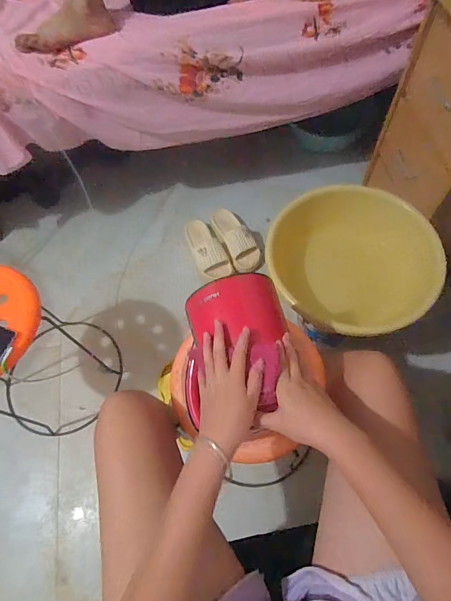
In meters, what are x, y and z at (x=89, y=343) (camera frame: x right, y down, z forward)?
(-0.428, 0.138, 1.157)

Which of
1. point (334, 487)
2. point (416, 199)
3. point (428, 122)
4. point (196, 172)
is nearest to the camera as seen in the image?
point (334, 487)

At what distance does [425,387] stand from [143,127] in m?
1.130

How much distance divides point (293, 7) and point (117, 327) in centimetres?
99.8

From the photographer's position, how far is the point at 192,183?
1407mm

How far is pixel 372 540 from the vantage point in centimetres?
47.7

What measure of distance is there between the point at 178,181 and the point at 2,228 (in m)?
0.670

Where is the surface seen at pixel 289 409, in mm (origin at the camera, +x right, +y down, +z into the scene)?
(81, 138, 457)

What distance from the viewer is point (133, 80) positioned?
0.953 metres

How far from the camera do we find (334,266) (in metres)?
0.959

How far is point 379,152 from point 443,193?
302 mm

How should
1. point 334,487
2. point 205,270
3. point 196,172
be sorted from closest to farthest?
point 334,487 < point 205,270 < point 196,172

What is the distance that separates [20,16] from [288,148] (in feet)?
2.771

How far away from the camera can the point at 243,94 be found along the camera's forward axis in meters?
1.012

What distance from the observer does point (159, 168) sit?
53.43 inches

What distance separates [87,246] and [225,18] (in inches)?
32.37

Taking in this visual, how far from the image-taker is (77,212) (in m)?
1.404

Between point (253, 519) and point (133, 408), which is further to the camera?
point (253, 519)

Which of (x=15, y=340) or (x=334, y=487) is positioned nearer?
(x=334, y=487)

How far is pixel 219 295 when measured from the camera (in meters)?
0.563

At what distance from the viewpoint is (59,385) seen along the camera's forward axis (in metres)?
1.110

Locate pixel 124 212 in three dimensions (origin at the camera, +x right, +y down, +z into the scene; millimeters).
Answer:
(-381, -332, 1395)

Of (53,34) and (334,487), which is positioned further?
(53,34)
